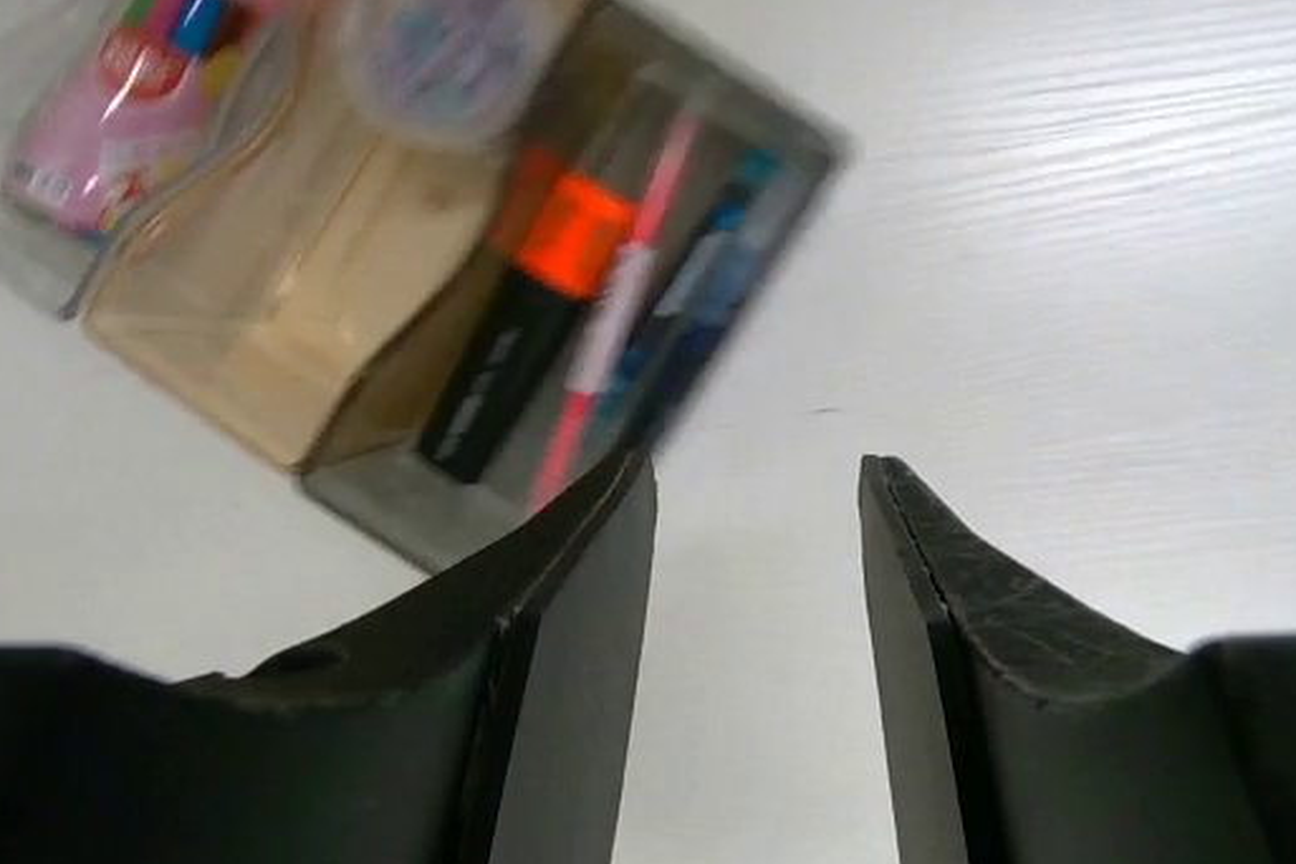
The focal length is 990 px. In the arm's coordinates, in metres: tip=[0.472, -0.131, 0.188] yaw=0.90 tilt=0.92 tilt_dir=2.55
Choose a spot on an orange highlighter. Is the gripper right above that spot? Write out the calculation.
Orange highlighter: at (521, 314)
Spot straight below the gripper: (828, 430)
Offset right in the image ~ -0.095 m
Offset up in the image ~ 0.037 m
Image right, in the arm's axes = (cos(yaw), sin(yaw)) = (cos(0.90), sin(0.90)) = (0.622, 0.783)
Image up, in the arm's axes = (-sin(yaw), cos(yaw)) = (-0.783, 0.622)
Move = offset right * image right + offset up * image up = -0.095 * (0.622, 0.783) + 0.037 * (-0.783, 0.622) = (-0.088, -0.051) m
Goal = tip + move = (0.472, -0.131) + (-0.088, -0.051) = (0.384, -0.182) m
Distance to move = sqrt((-0.088)**2 + (-0.051)**2) = 0.102 m
Lined up (within 0.02 m)? 0.102 >= 0.02, so no
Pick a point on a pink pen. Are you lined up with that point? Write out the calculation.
Pink pen: at (627, 309)
Spot straight below the gripper: (828, 430)
Offset right in the image ~ -0.062 m
Offset up in the image ~ 0.039 m
Image right, in the arm's axes = (cos(yaw), sin(yaw)) = (cos(0.90), sin(0.90)) = (0.622, 0.783)
Image up, in the arm's axes = (-sin(yaw), cos(yaw)) = (-0.783, 0.622)
Move = offset right * image right + offset up * image up = -0.062 * (0.622, 0.783) + 0.039 * (-0.783, 0.622) = (-0.069, -0.024) m
Goal = tip + move = (0.472, -0.131) + (-0.069, -0.024) = (0.403, -0.155) m
Distance to move = sqrt((-0.069)**2 + (-0.024)**2) = 0.073 m
Lined up (within 0.02 m)? 0.073 >= 0.02, so no
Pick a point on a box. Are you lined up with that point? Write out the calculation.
Box: at (226, 349)
Spot straight below the gripper: (828, 430)
Offset right in the image ~ -0.191 m
Offset up in the image ~ 0.026 m
Image right, in the arm's axes = (cos(yaw), sin(yaw)) = (cos(0.90), sin(0.90)) = (0.622, 0.783)
Image up, in the arm's axes = (-sin(yaw), cos(yaw)) = (-0.783, 0.622)
Move = offset right * image right + offset up * image up = -0.191 * (0.622, 0.783) + 0.026 * (-0.783, 0.622) = (-0.139, -0.133) m
Goal = tip + move = (0.472, -0.131) + (-0.139, -0.133) = (0.333, -0.264) m
Distance to move = sqrt((-0.139)**2 + (-0.133)**2) = 0.192 m
Lined up (within 0.02 m)? 0.192 >= 0.02, so no
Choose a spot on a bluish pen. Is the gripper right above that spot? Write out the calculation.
Bluish pen: at (713, 286)
Spot straight below the gripper: (828, 430)
Offset right in the image ~ -0.035 m
Offset up in the image ~ 0.046 m
Image right, in the arm's axes = (cos(yaw), sin(yaw)) = (cos(0.90), sin(0.90)) = (0.622, 0.783)
Image up, in the arm's axes = (-sin(yaw), cos(yaw)) = (-0.783, 0.622)
Move = offset right * image right + offset up * image up = -0.035 * (0.622, 0.783) + 0.046 * (-0.783, 0.622) = (-0.058, 0.001) m
Goal = tip + move = (0.472, -0.131) + (-0.058, 0.001) = (0.414, -0.130) m
Distance to move = sqrt((-0.058)**2 + 0.001**2) = 0.058 m
Lined up (within 0.02 m)? 0.058 >= 0.02, so no
